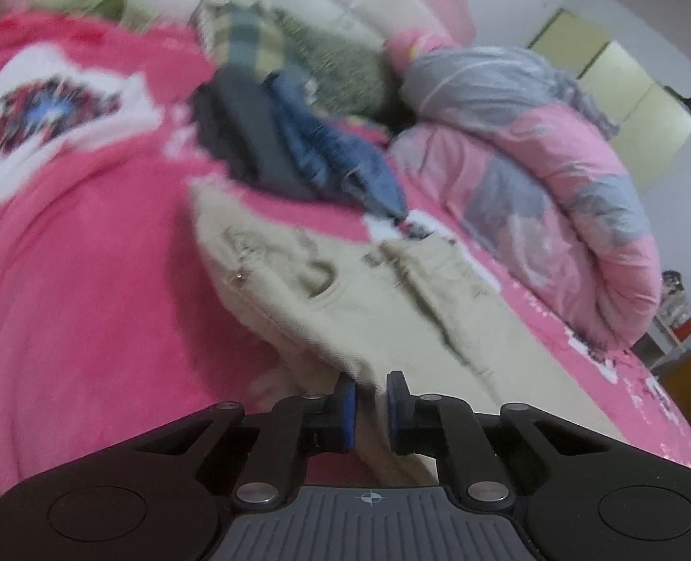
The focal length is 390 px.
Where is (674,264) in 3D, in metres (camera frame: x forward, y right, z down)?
(1.855, 2.106, -0.113)

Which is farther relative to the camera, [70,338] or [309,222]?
[309,222]

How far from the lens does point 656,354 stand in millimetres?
1753

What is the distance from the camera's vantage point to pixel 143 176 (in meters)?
0.24

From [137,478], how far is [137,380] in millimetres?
106

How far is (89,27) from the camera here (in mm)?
302

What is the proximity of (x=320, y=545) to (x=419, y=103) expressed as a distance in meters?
0.84

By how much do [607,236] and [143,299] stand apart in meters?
0.74

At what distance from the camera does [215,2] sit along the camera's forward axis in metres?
0.56

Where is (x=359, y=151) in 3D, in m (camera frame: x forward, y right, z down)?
(0.433, 0.014, -0.149)

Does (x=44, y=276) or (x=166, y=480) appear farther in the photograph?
(x=44, y=276)

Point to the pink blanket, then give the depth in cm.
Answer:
(84, 284), 16.6 cm

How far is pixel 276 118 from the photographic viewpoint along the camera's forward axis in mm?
399

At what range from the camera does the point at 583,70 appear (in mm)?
1660

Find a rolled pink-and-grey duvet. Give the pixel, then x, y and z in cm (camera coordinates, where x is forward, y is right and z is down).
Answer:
[544, 195], at (67.1, 38.0, -16.6)

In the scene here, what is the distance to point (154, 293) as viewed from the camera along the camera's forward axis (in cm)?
18.9

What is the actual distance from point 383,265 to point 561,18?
241.6 cm

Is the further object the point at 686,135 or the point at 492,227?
the point at 686,135

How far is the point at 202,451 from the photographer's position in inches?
2.82
